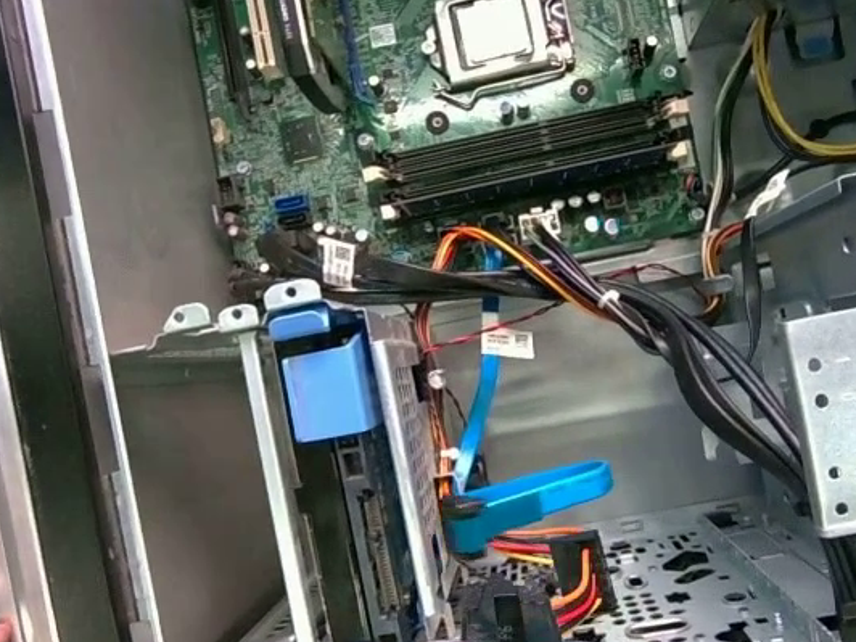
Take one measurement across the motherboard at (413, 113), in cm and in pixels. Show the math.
Actual span ≈ 24.1 cm
Opposite edges: (209, 117), (685, 108)
Span in pixels = √((685 − 209)² + (117 − 108)²) = 476 px
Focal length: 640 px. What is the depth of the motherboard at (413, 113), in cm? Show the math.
Distance = focal length × actual span / span in pixels = 640 × 24.1 / 476 = 32.4 cm
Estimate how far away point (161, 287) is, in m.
0.263
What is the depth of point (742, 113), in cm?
31.6
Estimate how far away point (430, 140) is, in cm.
32.6
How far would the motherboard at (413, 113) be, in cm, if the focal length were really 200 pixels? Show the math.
Distance = focal length × actual span / span in pixels = 200 × 24.1 / 476 = 10.1 cm
